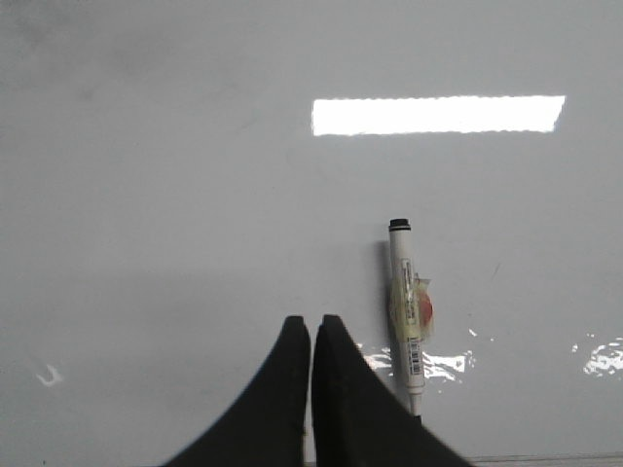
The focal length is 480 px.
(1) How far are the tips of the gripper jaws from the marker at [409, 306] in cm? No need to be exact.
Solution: About 22 cm
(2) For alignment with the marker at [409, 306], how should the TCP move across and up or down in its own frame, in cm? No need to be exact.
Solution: Right 7 cm / down 10 cm
